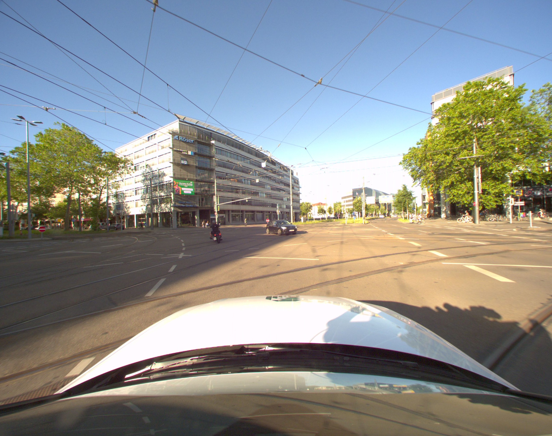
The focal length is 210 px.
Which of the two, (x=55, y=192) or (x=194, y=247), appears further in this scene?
(x=55, y=192)

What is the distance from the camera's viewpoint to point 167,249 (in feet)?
38.4

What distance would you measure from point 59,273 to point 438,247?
559 inches

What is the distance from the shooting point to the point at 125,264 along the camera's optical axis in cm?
763

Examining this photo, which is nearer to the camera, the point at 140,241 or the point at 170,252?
the point at 170,252

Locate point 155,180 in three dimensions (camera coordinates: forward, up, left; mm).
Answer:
(50742, 8757, 30456)

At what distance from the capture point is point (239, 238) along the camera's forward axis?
16.4 m

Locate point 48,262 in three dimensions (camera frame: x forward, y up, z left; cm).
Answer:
(866, -190, 970)

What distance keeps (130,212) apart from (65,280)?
2478 inches

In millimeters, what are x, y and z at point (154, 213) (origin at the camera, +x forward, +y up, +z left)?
(55273, 801, 33500)

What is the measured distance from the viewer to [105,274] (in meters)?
6.29

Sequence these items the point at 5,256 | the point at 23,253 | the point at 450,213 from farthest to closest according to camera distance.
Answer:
the point at 450,213, the point at 23,253, the point at 5,256

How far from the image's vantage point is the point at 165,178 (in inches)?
1910

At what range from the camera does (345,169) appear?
59.4ft

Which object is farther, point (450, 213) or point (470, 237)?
point (450, 213)

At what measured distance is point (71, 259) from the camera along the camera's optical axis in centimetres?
923

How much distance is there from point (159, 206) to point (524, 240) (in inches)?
2266

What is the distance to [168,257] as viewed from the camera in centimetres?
879

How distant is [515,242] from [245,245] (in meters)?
13.5

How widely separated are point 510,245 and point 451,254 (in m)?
4.14

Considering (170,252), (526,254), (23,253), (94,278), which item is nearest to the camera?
(94,278)

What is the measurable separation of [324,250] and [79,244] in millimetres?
20002

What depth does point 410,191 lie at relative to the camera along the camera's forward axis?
41.1 meters
